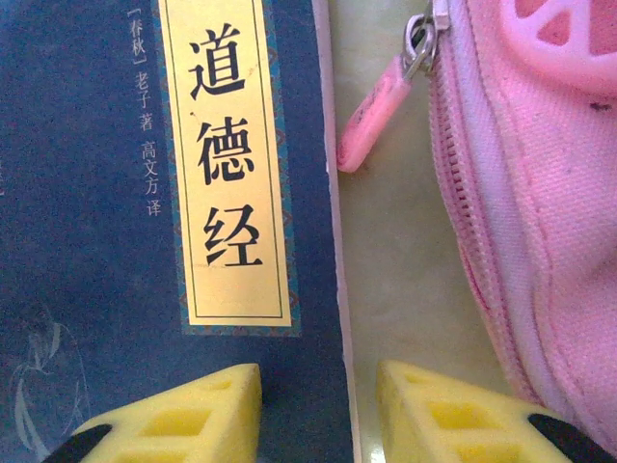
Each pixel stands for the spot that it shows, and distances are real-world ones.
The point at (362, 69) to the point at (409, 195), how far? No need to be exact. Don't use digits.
thirty-five millimetres
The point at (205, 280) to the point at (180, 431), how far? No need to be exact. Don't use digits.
thirty-seven millimetres
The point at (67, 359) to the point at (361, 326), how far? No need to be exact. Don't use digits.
ninety millimetres
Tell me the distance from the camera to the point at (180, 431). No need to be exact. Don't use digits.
seventy-one millimetres
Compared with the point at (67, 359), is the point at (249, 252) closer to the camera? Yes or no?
yes
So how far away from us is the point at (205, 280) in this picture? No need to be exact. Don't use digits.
ninety-seven millimetres
